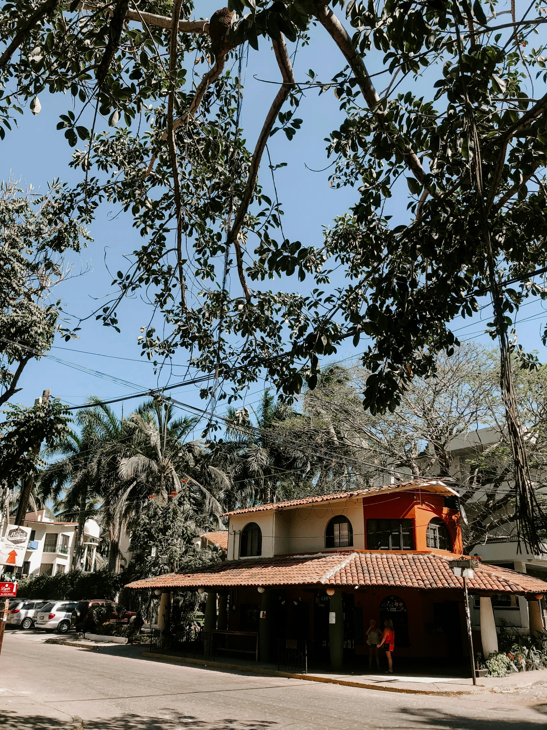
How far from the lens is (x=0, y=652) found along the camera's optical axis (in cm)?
1158

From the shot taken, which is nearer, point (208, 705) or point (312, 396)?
point (208, 705)

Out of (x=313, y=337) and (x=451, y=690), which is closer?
(x=313, y=337)

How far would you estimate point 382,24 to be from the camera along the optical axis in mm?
6023

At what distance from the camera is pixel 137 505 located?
3059 centimetres

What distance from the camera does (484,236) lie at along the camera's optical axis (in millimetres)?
4211

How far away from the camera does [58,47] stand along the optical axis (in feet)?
20.6

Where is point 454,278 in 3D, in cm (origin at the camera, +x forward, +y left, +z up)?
(661, -213, 102)

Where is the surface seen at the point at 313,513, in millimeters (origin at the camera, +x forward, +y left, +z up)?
(22719, -1634, -6024)

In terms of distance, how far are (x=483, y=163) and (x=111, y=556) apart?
110 feet

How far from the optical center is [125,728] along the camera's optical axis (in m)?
7.84

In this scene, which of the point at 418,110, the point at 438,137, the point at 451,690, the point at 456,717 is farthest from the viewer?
the point at 451,690

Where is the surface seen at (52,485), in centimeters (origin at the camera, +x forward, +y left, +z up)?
(3534, 1392, -759)

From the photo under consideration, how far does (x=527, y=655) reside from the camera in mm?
18109

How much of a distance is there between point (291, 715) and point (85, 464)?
1022 inches

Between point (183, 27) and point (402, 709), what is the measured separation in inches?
479

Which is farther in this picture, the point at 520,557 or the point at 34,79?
the point at 520,557

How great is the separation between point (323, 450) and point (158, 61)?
20.7m

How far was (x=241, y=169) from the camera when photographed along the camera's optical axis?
7.85 meters

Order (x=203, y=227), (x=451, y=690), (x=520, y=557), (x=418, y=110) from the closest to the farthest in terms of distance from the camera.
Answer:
(x=418, y=110), (x=203, y=227), (x=451, y=690), (x=520, y=557)

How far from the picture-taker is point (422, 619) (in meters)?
20.6

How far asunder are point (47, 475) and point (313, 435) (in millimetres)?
17631

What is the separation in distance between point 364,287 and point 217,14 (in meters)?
4.11
